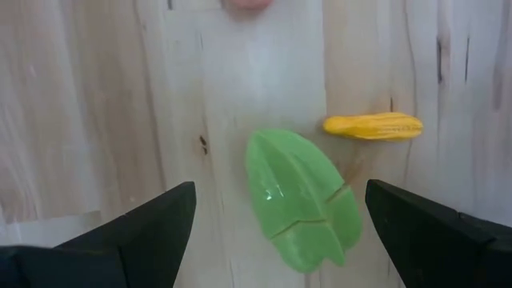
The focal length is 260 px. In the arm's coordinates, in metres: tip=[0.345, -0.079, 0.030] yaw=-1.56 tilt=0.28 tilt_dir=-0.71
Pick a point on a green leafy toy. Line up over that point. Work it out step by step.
Green leafy toy: at (300, 200)
Spot straight below the gripper: (272, 178)
Gap right in the image ≈ 0.013 m
Gap up in the image ≈ -0.010 m
Image right, in the arm's axes = (cos(yaw), sin(yaw)) = (cos(-1.56), sin(-1.56)) = (0.011, -1.000)
Image up, in the arm's axes = (-sin(yaw), cos(yaw)) = (1.000, 0.011)
Move = gap right * image right + gap up * image up = 0.013 * (0.011, -1.000) + (-0.010) * (1.000, 0.011) = (-0.010, -0.013) m
Target = tip + move = (0.345, -0.079) + (-0.010, -0.013) = (0.335, -0.092) m
Length of the move = sqrt((-0.010)^2 + (-0.013)^2) = 0.016 m
Lined up to begin with (within 0.02 m)? 0.016 < 0.02, so yes
